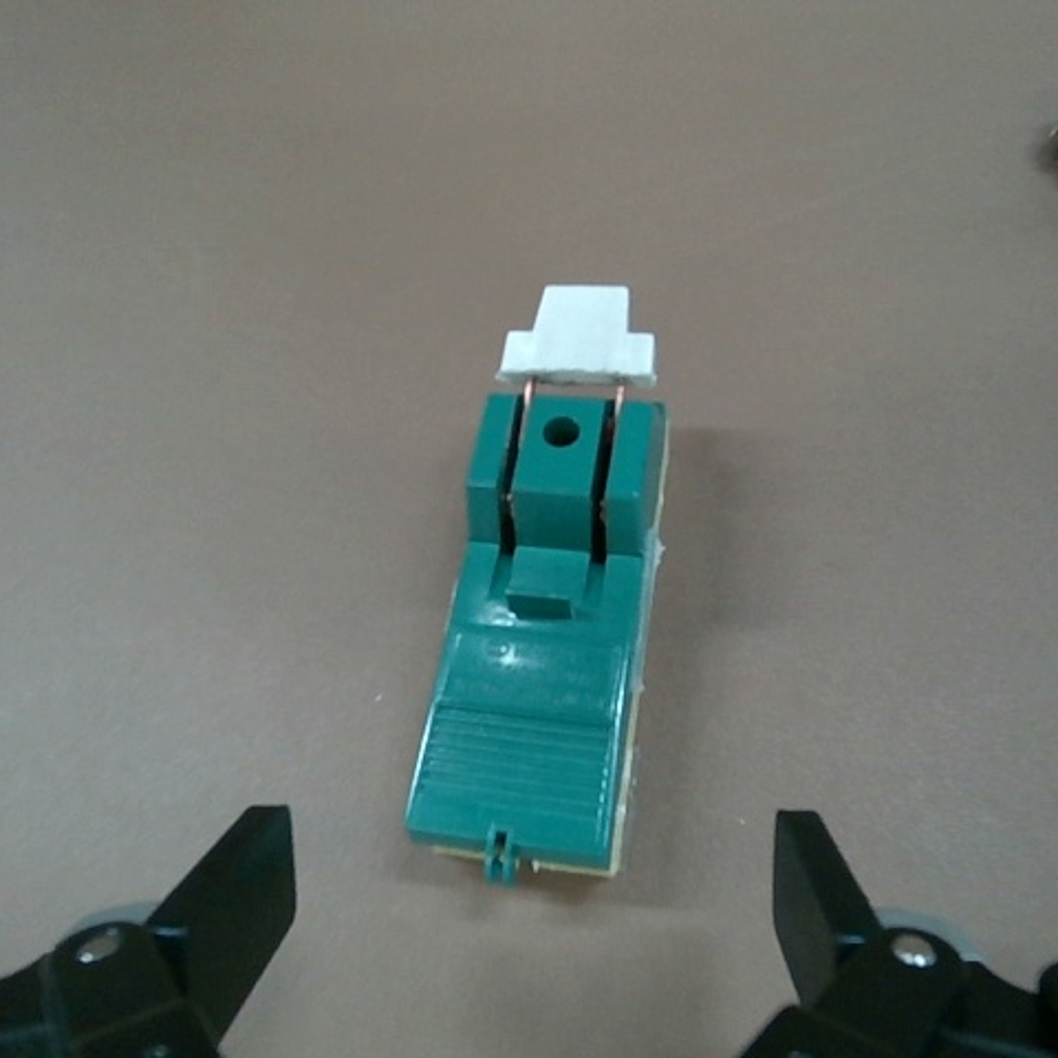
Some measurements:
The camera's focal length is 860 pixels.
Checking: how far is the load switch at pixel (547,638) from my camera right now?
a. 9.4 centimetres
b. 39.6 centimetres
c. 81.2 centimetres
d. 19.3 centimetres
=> d
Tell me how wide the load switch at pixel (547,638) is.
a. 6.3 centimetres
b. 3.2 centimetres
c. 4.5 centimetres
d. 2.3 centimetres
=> c
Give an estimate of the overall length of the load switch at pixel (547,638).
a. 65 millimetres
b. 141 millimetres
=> b
